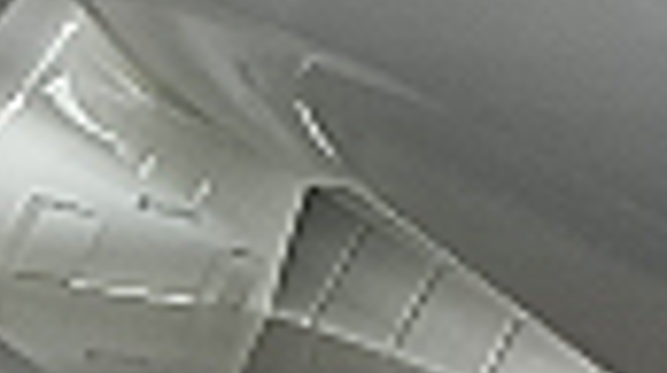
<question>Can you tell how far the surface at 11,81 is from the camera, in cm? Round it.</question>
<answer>Around 32 cm.</answer>
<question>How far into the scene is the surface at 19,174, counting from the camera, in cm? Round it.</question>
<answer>Around 33 cm.</answer>
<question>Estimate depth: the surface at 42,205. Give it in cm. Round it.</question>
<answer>Around 34 cm.</answer>
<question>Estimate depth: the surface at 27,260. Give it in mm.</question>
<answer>Around 346 mm.</answer>
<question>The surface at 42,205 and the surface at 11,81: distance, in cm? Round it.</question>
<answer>Around 6 cm.</answer>
